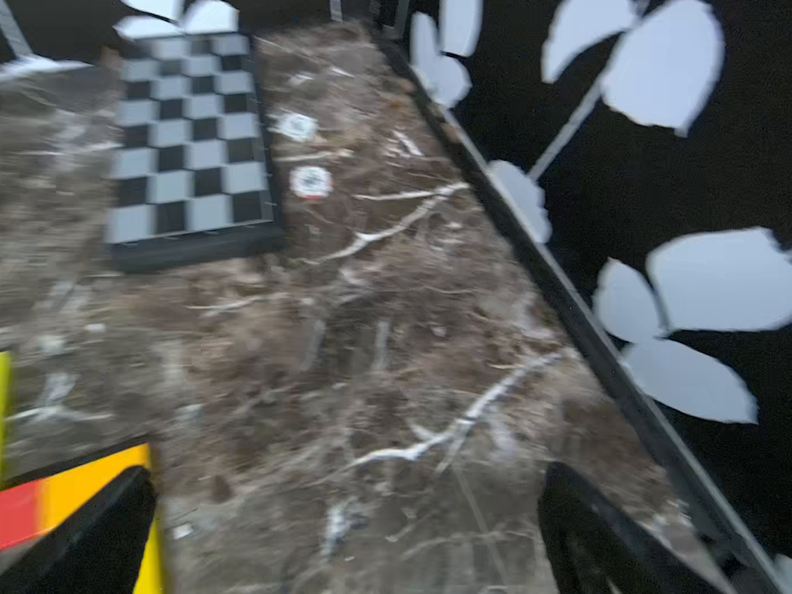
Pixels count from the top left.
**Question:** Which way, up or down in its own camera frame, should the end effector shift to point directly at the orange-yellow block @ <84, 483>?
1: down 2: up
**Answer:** 1

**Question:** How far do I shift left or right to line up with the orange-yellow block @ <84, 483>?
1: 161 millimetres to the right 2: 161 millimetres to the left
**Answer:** 2

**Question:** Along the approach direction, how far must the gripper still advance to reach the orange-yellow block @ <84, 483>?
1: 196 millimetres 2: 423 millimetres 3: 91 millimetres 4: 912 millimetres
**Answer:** 3

